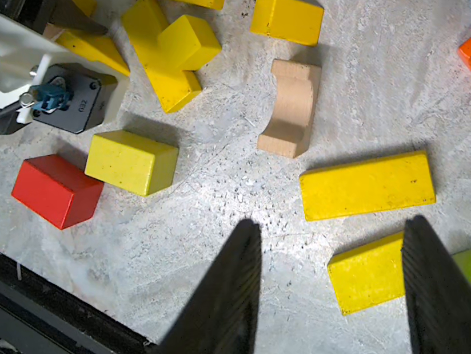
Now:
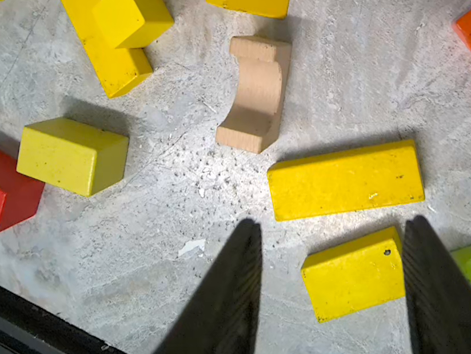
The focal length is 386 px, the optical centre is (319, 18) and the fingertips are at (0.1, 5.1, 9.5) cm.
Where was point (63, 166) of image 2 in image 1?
[125, 169]
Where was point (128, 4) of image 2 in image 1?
[187, 31]
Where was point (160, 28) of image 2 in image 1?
[211, 53]
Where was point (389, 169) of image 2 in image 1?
[404, 174]
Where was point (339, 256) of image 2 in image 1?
[361, 254]
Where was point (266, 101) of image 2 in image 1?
[299, 115]
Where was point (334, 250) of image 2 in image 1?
[356, 250]
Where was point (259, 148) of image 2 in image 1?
[293, 153]
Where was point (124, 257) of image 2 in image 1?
[169, 257]
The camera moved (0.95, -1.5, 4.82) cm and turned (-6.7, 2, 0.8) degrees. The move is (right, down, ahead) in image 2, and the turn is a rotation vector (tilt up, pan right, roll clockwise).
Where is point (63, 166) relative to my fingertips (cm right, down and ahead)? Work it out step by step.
In image 1: (125, 169)
Lens distortion: small
With the camera's turn undone = (125, 169) rotated by (6.7, -2, -0.8) degrees = (117, 124)
Disparity in x = 117 − 63 = 54 px
Pixels from centre = 117 − 319 = -202 px
Depth = (focal length × move right − pixels from centre × move ahead) ÷ disparity = (386 × 0.95 − (-202) × 4.82) ÷ 54 = (366.7 − (-973.64)) ÷ 54 = 1340.34 ÷ 54 = 24.8 cm
Right of the camera ≈ -16.6 cm
Down from the camera ≈ 8.9 cm
From the fingertips = (right, down, depth) − fingertips = (-16.6, 8.9, 24.8) − (0.1, 5.1, 9.5) = (-16.7, 3.8, 15.3) cm
Between the fingers? no
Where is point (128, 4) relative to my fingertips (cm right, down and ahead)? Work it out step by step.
In image 1: (187, 31)
Lens distortion: small
With the camera's turn undone = (187, 31) rotated by (6.7, -2, -0.8) degrees = (171, -12)
Disparity in x = 171 − 128 = 43 px
Pixels from centre = 171 − 319 = -148 px
Depth = (focal length × move right − pixels from centre × move ahead) ÷ disparity = (386 × 0.95 − (-148) × 4.82) ÷ 43 = (366.7 − (-713.36)) ÷ 43 = 1080.06 ÷ 43 = 25.1 cm
Right of the camera = (x − centre x) × depth ÷ focal length = (128 − 319) × 25.1 ÷ 386 = -12.4 cm
Down from the camera = (y − centre y) × depth ÷ focal length = (4 − 18) × 25.1 ÷ 386 = -0.9 cm
From the fingertips = (right, down, depth) − fingertips = (-12.4, -0.9, 25.1) − (0.1, 5.1, 9.5) = (-12.5, -6.0, 15.6) cm
Between the fingers? no
